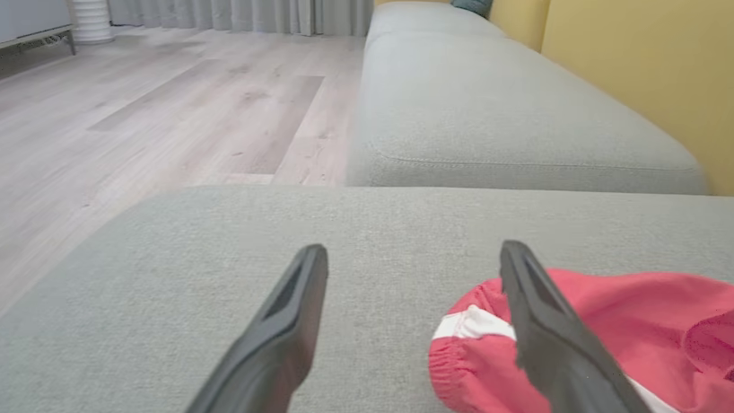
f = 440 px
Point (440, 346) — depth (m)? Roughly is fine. 0.21 metres
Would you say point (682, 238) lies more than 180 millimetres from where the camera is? yep
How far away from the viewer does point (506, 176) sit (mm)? 611 millimetres
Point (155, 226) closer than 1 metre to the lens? yep
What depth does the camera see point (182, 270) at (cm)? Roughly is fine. 34 centimetres
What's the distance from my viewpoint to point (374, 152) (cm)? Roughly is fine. 66 centimetres
